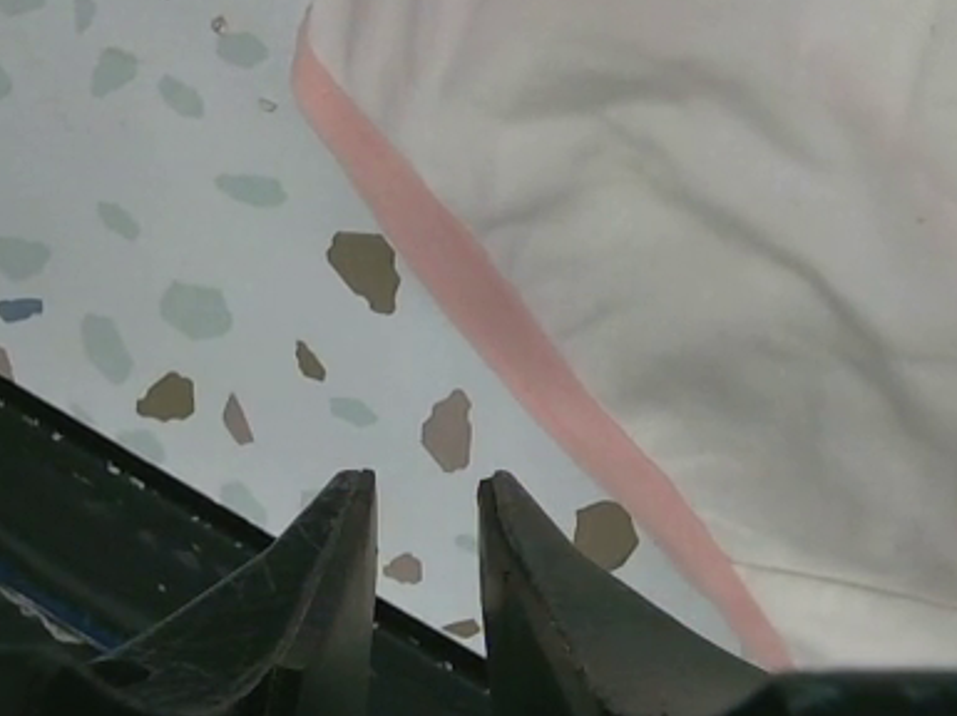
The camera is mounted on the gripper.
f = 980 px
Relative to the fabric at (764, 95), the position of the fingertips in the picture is lower.
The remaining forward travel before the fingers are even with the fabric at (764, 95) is 6 centimeters.
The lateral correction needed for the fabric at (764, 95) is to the right.
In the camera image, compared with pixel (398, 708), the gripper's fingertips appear higher.
